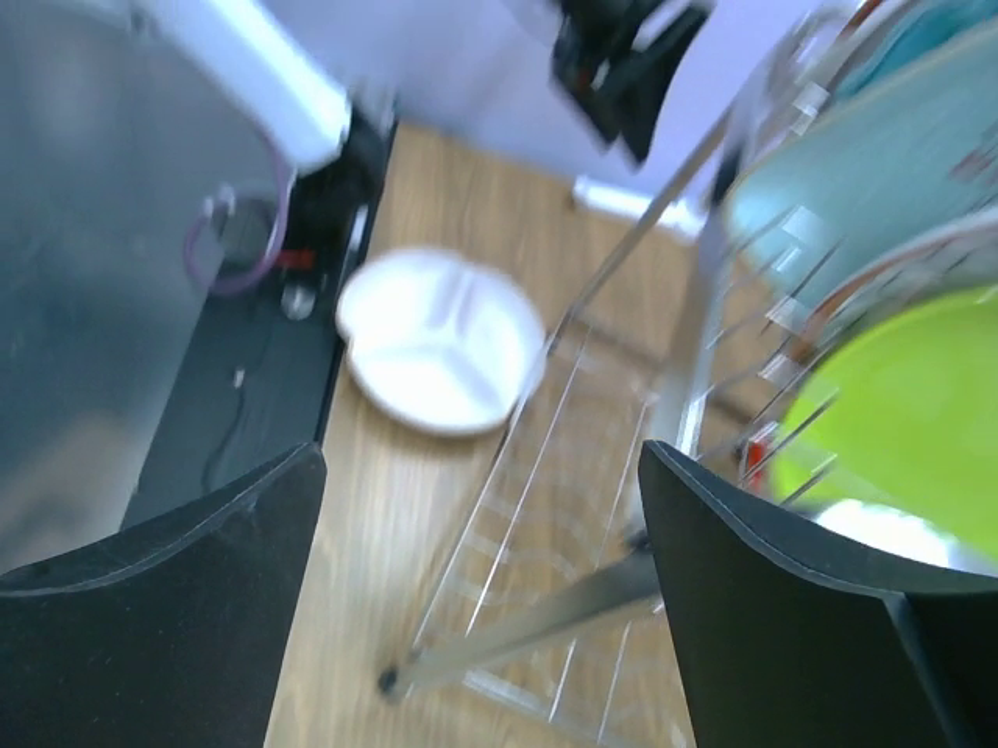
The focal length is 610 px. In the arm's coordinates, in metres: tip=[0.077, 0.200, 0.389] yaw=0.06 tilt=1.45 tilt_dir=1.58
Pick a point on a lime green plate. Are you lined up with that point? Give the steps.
Lime green plate: at (909, 427)
Spot straight below the gripper: (316, 668)
Error right in the image ≈ 0.176 m
Error up in the image ≈ 0.044 m
Image right, in the arm's axes = (cos(yaw), sin(yaw)) = (cos(0.06), sin(0.06)) = (0.998, 0.060)
Image up, in the arm's axes = (-sin(yaw), cos(yaw)) = (-0.060, 0.998)
Move = error right * image right + error up * image up = 0.176 * (0.998, 0.060) + 0.044 * (-0.060, 0.998) = (0.173, 0.054) m
New position = tip + move = (0.077, 0.200) + (0.173, 0.054) = (0.250, 0.254) m
Distance to move = sqrt(0.173^2 + 0.054^2) = 0.181 m
Lined up (within 0.02 m)? 0.181 >= 0.02, so no
